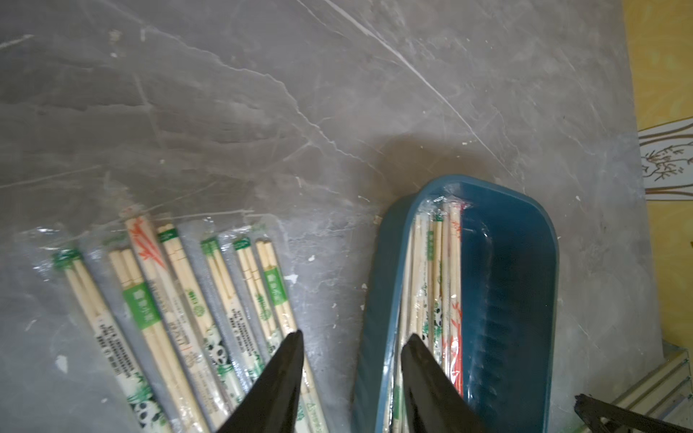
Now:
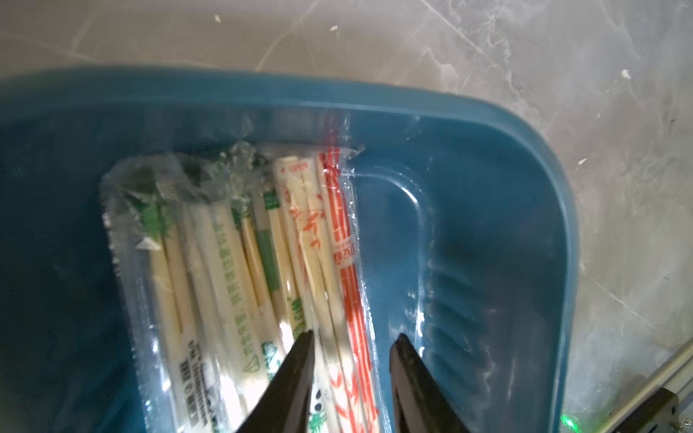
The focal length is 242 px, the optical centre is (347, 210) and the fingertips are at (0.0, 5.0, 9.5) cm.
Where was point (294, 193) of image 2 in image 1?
[453, 215]
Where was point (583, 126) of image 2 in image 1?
[558, 219]
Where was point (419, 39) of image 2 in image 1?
[487, 166]
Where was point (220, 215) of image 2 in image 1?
[430, 218]
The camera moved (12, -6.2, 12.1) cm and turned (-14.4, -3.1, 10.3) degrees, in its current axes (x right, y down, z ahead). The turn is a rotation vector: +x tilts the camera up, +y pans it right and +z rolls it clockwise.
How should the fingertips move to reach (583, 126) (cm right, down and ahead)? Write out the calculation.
Match in image 1: (558, 219)
Lens distortion: small, but non-square pixels can throw off triangulation
Estimated depth ≈ 16.4 cm
Right of the camera ≈ 16.1 cm
Down from the camera ≈ -5.3 cm
Offset = (right, down, depth) - fingertips = (16.1, -5.3, 16.4) - (0.0, 5.0, 9.5) = (16.1, -10.3, 6.9) cm
Between the fingers? no
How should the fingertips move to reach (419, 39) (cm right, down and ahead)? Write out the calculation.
Match in image 1: (487, 166)
Lens distortion: small
With the camera's turn undone = (487, 166) rotated by (14.4, 3.1, -10.3) degrees = (503, 66)
Parallax in x = 503 - 419 = 84 px
Pixels from centre = 503 - 347 = 156 px
Depth = (focal length · move right - pixels from centre · move ahead) / parallax = (242 · 12 - 156 · 12.1) / 84 = (2904 - 1887.6) / 84 = 1016.4 / 84 = 12.1 cm
Right of the camera ≈ 3.6 cm
Down from the camera ≈ -8.1 cm
Offset = (right, down, depth) - fingertips = (3.6, -8.1, 12.1) - (0.0, 5.0, 9.5) = (3.6, -13.1, 2.6) cm
Between the fingers? no
